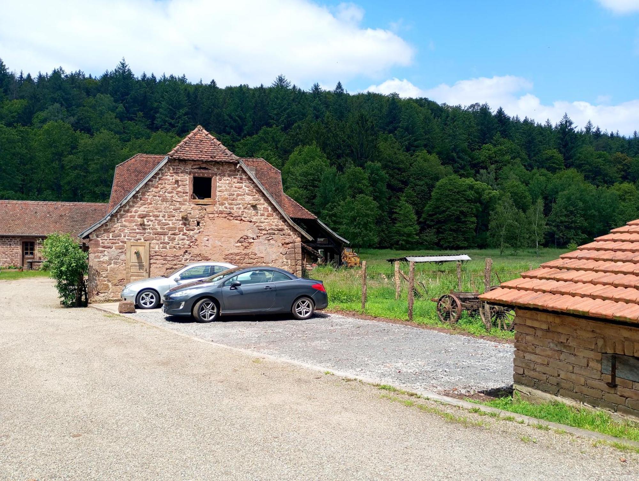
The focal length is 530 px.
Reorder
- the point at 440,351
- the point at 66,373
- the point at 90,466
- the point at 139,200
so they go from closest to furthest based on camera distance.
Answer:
the point at 90,466
the point at 66,373
the point at 440,351
the point at 139,200

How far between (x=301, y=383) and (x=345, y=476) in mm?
3287

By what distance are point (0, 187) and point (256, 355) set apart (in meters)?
78.8

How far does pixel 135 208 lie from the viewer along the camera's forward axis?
19.4 metres

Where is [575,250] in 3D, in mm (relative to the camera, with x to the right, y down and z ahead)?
(3739, 145, 7727)

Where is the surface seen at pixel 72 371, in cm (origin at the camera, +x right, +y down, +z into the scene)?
(-386, 204, 827)

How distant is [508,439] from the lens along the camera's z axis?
5.48 m

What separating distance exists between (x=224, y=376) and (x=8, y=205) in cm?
4608

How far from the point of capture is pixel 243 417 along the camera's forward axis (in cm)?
601

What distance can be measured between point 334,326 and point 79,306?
10610 mm

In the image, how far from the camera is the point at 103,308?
17.6m

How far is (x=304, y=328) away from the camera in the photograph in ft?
43.5

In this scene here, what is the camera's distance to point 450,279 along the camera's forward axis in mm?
20766

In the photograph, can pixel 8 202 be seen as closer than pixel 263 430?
No

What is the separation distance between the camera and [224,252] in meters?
20.4

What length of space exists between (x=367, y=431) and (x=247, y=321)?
357 inches

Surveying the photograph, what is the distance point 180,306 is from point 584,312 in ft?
33.8

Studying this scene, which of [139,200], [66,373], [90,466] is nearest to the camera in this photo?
[90,466]

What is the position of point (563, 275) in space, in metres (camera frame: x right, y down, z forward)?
(3.27, 0.47, 7.09)

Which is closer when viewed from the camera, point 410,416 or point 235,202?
point 410,416

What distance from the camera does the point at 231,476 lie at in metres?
4.40

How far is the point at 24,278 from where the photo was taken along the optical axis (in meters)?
36.3
